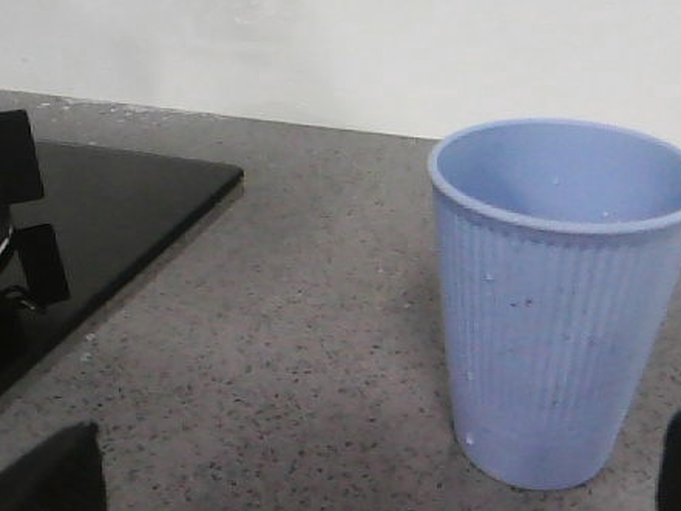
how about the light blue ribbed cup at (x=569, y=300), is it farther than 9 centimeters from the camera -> yes
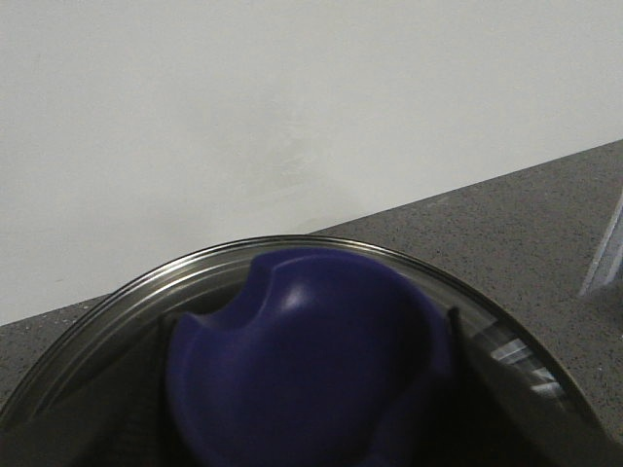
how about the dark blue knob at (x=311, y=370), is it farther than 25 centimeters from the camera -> no
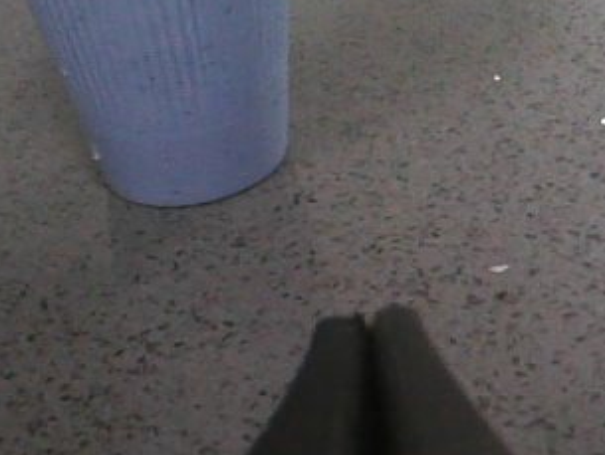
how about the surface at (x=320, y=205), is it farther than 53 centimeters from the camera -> no
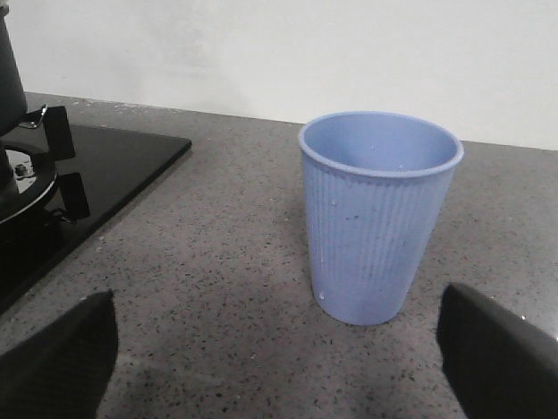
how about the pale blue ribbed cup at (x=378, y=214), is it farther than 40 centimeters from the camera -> no
